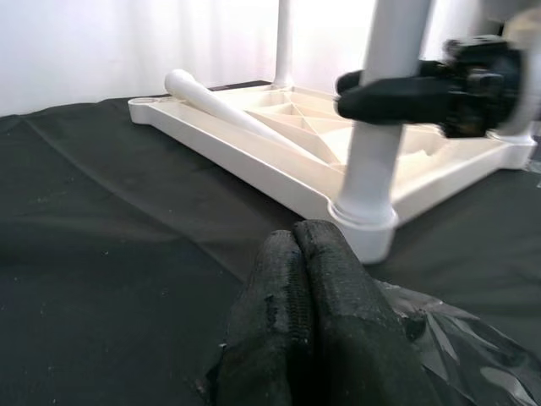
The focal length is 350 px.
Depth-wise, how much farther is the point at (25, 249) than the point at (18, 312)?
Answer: It's 2.3 in deeper.
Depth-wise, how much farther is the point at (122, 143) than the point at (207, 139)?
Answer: It's 3.4 in deeper.
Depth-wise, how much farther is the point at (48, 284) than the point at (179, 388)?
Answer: It's 2.6 in deeper.
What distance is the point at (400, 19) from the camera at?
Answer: The camera is 8.0 in from the point at (400, 19).
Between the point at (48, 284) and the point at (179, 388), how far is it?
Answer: They're about 5.6 in apart.
